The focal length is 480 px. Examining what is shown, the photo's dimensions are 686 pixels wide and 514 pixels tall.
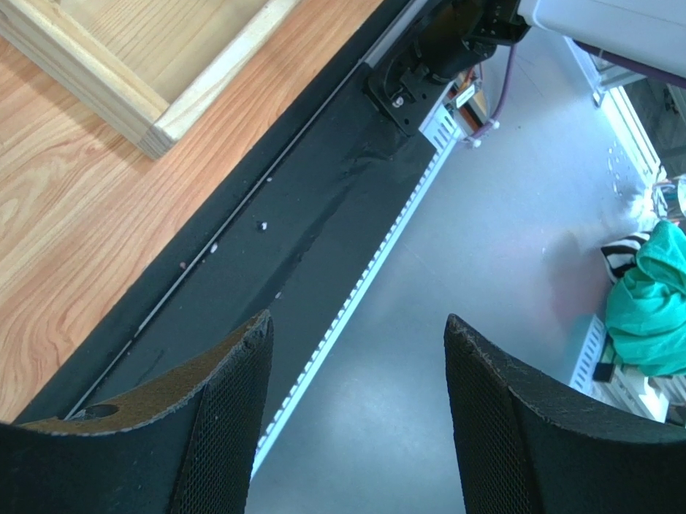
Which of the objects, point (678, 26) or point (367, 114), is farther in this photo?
point (367, 114)

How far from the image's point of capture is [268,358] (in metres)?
0.140

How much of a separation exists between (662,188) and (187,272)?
0.756m

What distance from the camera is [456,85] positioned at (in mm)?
514

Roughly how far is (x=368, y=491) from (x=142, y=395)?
0.374m

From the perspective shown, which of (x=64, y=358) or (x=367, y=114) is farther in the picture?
(x=367, y=114)

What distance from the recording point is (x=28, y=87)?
295 millimetres

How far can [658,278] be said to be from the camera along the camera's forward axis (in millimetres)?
590

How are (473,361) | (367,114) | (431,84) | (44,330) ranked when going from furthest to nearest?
(431,84) > (367,114) > (44,330) > (473,361)

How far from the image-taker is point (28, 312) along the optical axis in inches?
11.26

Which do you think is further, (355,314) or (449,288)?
(449,288)

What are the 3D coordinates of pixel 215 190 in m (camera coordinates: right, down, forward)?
(-0.094, -0.049, 0.358)

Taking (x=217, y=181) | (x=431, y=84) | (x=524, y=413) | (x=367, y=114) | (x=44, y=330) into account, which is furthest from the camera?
(x=431, y=84)

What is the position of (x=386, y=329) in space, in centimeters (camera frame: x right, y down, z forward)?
(4.1, 6.7, 43.4)

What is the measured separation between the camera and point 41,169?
0.970 feet

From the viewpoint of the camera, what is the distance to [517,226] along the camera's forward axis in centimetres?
55.9

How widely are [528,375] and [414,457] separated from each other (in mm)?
384

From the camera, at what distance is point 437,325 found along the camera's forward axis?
471 millimetres

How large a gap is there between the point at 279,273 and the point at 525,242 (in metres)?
0.331

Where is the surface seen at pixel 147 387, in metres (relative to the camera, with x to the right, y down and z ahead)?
(-0.036, 0.024, 0.088)

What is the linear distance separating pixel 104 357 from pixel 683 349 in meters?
0.664

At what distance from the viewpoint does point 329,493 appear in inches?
15.20

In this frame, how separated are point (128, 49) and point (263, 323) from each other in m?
0.277
